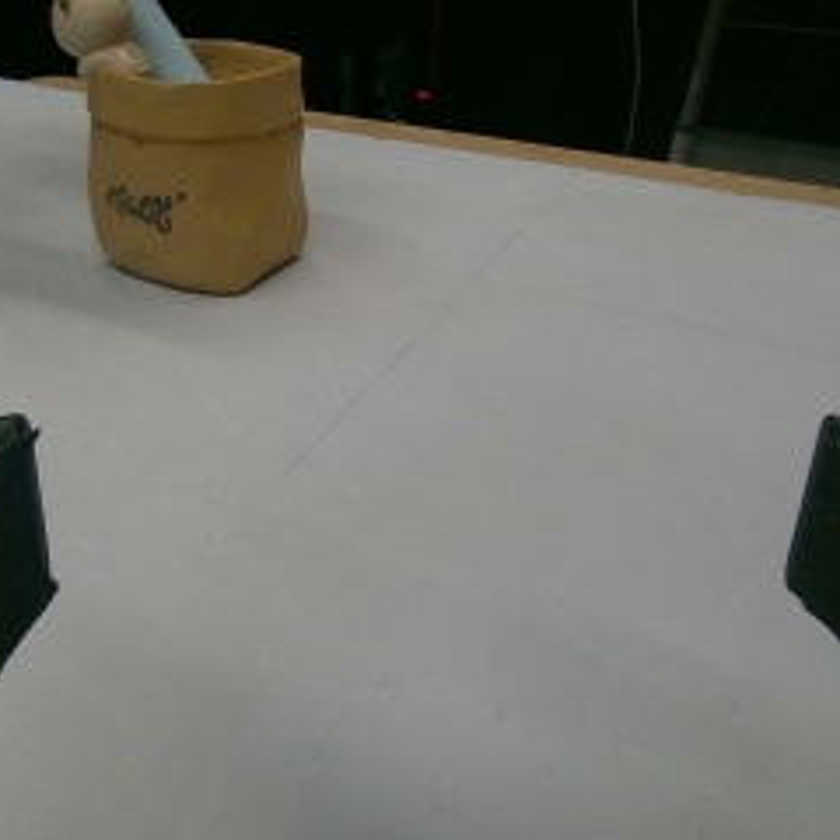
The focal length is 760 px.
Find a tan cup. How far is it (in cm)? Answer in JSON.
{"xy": [197, 145], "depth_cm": 25.6}
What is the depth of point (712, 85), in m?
1.482
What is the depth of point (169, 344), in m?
0.260
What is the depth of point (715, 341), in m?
0.260
